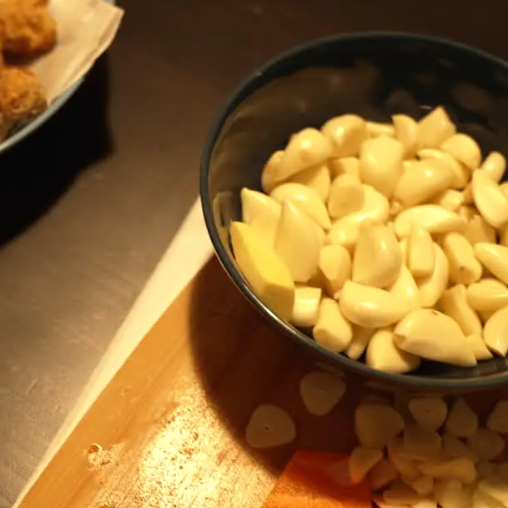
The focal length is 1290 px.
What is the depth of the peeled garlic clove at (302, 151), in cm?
54.8
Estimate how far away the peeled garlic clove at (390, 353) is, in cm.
50.9
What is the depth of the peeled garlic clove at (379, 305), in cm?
51.0
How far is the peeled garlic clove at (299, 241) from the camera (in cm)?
51.8
